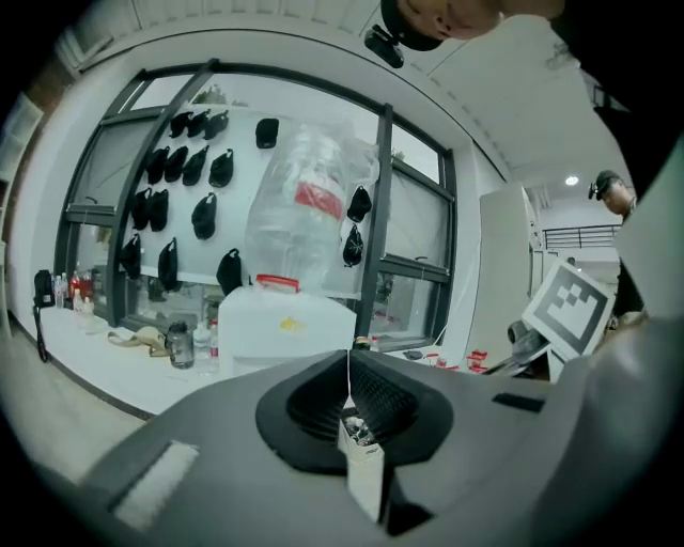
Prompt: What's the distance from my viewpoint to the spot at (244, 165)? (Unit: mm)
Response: 794 mm

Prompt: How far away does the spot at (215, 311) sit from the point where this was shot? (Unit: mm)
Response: 793 mm

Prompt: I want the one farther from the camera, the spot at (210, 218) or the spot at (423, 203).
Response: the spot at (423, 203)

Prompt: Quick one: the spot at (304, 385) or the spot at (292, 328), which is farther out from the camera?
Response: the spot at (292, 328)

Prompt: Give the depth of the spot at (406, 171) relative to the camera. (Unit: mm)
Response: 1158 mm

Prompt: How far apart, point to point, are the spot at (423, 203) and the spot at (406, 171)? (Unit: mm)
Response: 316 mm

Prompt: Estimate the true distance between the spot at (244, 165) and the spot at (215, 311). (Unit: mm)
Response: 911 mm

